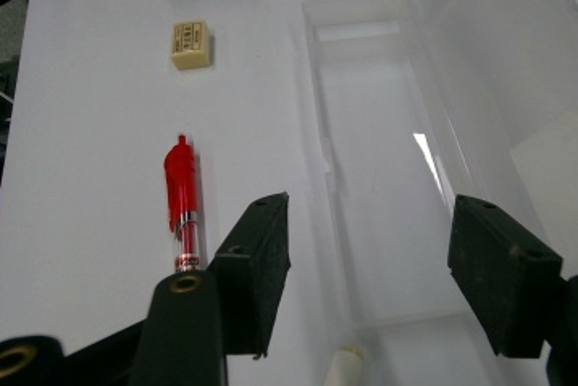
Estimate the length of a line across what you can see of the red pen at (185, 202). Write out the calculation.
Real span ≈ 1.4 cm
Edges: (168, 204), (196, 202)
Apparent span = sqrt((196 - 168)^2 + (204 - 202)^2) = 28 px
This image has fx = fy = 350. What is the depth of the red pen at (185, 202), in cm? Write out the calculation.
Distance = focal length * real span / apparent span = 350 * 1.4 / 28 = 17.5 cm
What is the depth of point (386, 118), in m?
0.215
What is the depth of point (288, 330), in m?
0.161
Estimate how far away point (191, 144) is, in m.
0.210
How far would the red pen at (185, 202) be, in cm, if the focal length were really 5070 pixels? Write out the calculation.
Distance = focal length * real span / apparent span = 5070 * 1.4 / 28 = 253.5 cm
